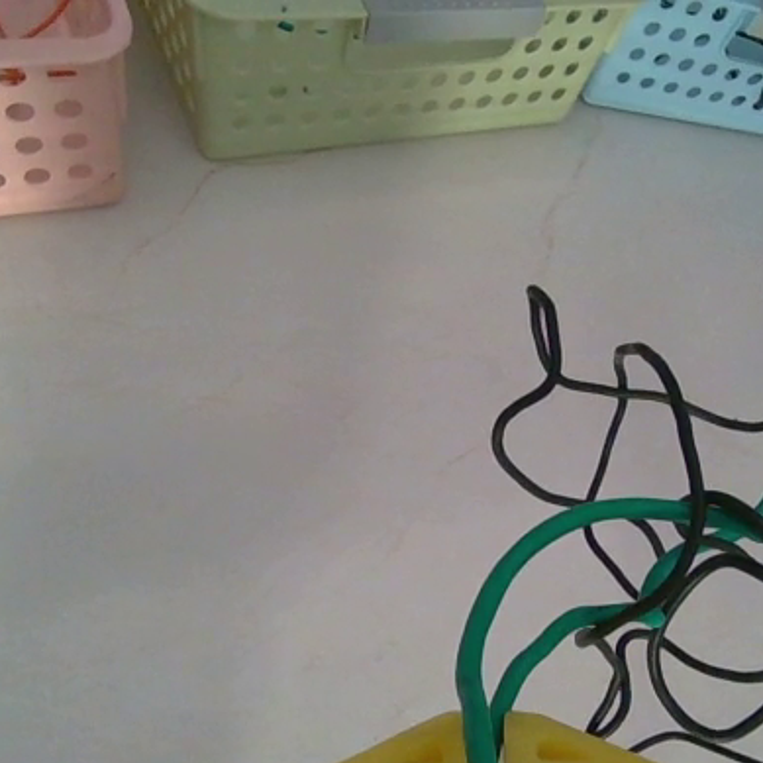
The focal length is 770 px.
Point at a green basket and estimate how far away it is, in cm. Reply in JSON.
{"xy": [287, 77], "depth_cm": 30.1}
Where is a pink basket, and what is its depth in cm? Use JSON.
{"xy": [12, 132], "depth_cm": 25.7}
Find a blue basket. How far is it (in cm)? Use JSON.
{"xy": [762, 67], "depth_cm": 40.8}
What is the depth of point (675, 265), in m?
0.394
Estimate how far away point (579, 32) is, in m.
0.346
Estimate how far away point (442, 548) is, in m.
0.293
